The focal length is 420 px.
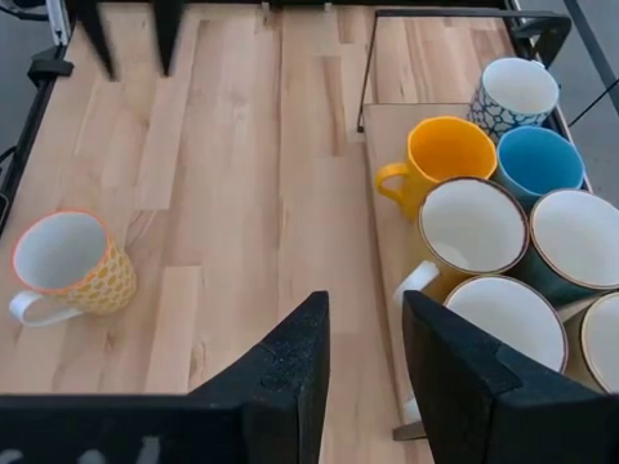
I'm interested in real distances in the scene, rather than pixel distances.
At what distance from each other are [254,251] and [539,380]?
1.513ft

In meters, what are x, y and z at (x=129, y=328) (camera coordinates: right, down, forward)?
(-0.195, 0.105, 0.467)

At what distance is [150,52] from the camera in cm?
67.2

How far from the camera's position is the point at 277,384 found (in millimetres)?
62

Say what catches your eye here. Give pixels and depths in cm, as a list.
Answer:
- mugs (528, 245): 33.8 cm

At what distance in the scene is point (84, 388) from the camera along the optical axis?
1.435 ft

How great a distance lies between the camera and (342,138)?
59.4cm

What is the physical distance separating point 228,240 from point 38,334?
22.4 centimetres

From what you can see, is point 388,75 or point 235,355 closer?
point 235,355

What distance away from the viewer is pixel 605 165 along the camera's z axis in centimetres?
162.0

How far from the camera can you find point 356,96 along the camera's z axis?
0.63 m

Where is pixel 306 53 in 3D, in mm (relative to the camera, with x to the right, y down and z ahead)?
(-5, -285, 675)

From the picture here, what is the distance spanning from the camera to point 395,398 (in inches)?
17.03

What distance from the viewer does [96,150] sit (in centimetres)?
58.0

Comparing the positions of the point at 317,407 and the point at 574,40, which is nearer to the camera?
the point at 317,407

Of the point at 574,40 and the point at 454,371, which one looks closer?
the point at 454,371

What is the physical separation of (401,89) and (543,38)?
0.860 feet

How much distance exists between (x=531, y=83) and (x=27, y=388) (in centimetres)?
61.6
